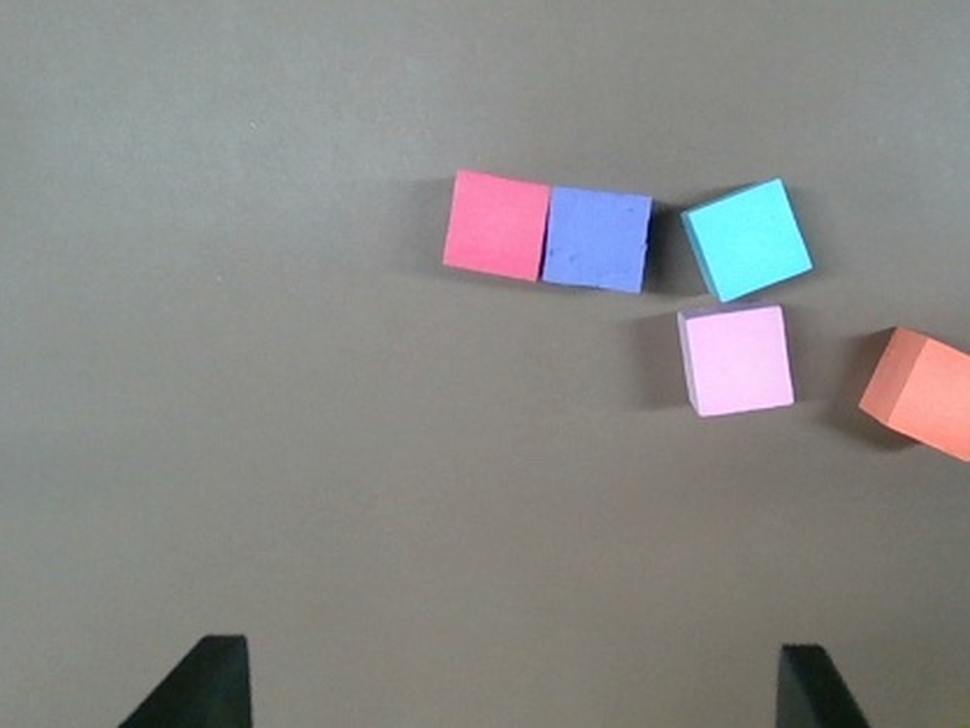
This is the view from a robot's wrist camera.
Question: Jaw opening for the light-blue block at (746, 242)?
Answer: Approximately 0.062 m

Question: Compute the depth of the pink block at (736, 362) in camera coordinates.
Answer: Approximately 0.562 m

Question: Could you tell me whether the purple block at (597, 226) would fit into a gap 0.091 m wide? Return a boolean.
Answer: True

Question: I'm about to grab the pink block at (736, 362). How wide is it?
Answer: Approximately 0.064 m

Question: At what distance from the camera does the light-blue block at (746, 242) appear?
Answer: Approximately 0.548 m

